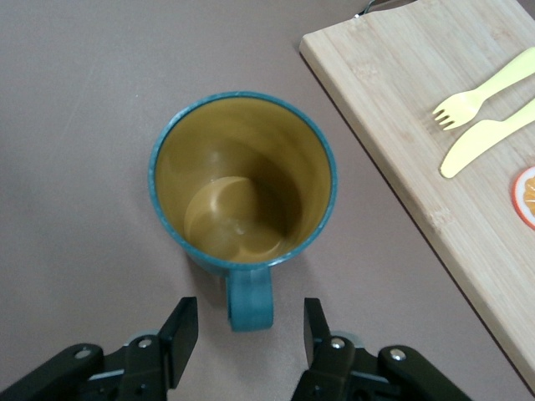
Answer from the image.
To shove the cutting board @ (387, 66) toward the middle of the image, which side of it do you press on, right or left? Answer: Right
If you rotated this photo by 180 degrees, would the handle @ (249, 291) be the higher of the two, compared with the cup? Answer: Yes
